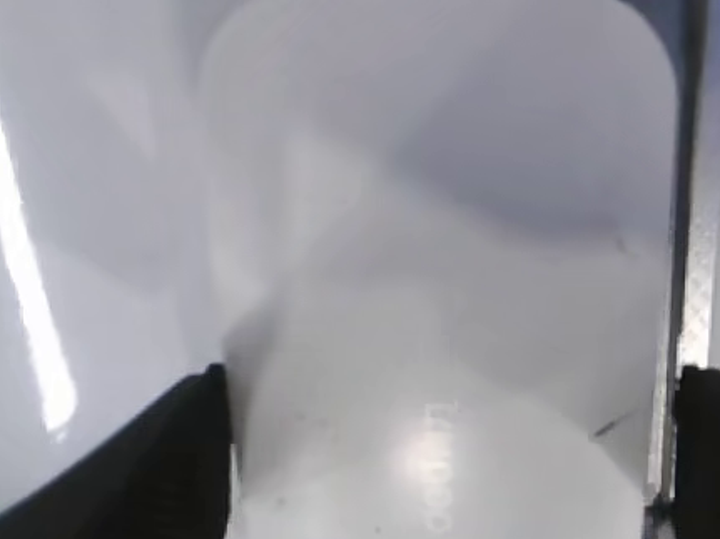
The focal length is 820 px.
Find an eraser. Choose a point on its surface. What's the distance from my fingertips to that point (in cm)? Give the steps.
Where the fingertips would meet: pixel (450, 424), depth: about 12.1 cm
Eraser: pixel (440, 286), depth: about 11.4 cm
Forward = object depth - fingertip depth = 11.4 - 12.1 = -0.7 cm
Right of the fingertips: about -0.1 cm
Down from the fingertips: about -2.1 cm
Distance = sqrt(forward^2 + right^2 + down^2) = sqrt((-0.7)^2 + (-0.1)^2 + (-2.1)^2) = 2.2 cm
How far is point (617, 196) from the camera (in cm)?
11.0
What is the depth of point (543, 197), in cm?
11.1
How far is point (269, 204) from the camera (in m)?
0.112
